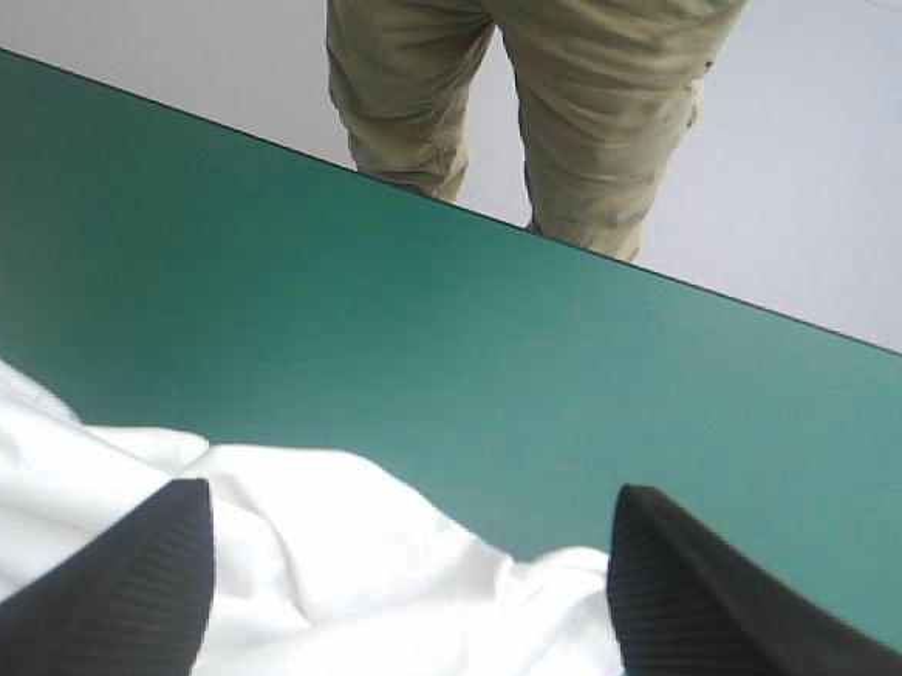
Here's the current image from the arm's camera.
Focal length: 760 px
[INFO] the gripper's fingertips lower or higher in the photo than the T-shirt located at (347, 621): higher
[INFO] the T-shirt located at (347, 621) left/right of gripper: left
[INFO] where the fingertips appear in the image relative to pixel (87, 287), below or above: below
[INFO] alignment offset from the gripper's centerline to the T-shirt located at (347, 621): left 0.9 in, then down 5.1 in
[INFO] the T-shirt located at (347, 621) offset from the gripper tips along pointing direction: 5.1 in
